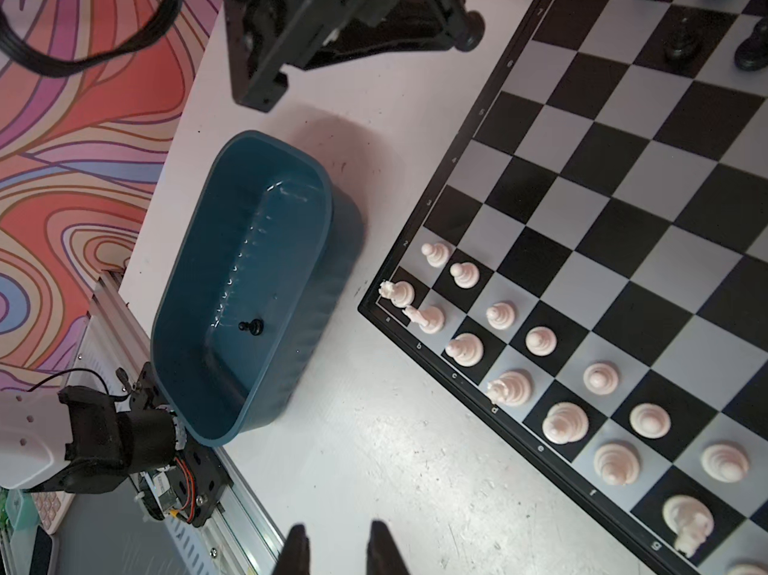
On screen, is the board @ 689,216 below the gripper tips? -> No
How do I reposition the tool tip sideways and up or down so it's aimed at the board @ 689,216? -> Right: 185 millimeters; up: 36 millimeters
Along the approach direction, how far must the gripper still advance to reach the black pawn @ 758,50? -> Approximately 161 millimeters
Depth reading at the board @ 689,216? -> Approximately 207 millimeters
